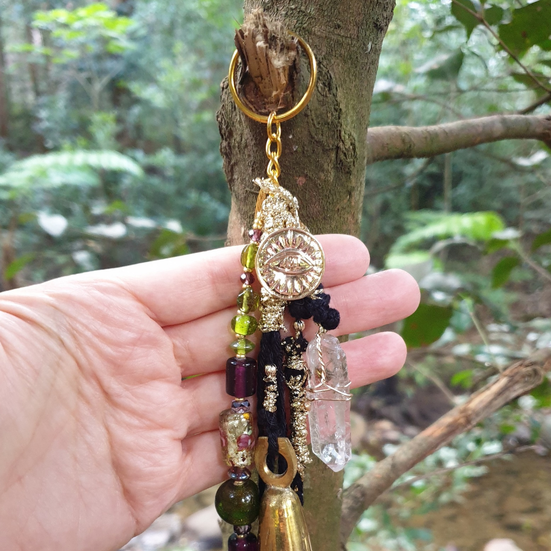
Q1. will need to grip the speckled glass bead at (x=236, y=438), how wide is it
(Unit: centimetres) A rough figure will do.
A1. 1 cm.

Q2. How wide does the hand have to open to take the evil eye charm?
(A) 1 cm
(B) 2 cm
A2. B

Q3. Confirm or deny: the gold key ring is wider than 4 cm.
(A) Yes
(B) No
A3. B

